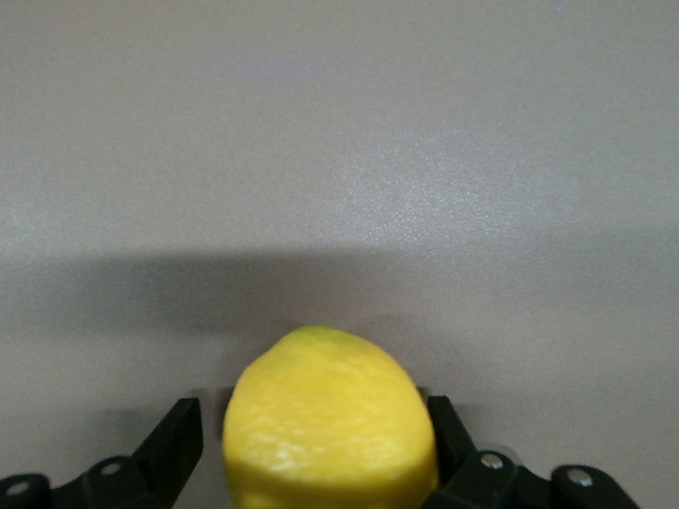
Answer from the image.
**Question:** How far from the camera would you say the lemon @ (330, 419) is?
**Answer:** approx. 4.3 in

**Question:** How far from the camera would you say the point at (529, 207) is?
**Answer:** approx. 5.9 in

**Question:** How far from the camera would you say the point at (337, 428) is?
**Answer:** approx. 4.2 in

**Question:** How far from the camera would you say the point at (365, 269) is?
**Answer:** approx. 5.9 in

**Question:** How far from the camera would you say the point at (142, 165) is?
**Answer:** approx. 5.8 in

